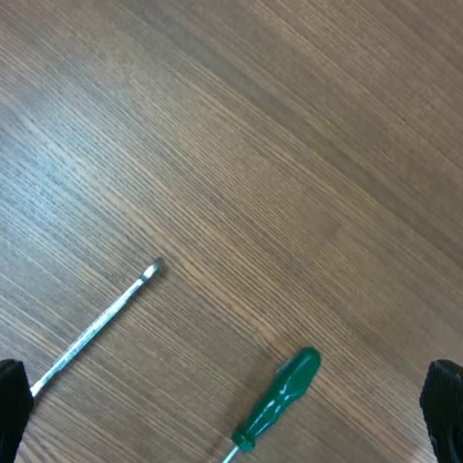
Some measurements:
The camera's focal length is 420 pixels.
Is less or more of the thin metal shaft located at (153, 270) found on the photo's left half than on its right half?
More.
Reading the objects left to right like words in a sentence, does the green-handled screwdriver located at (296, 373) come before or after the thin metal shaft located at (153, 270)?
After.
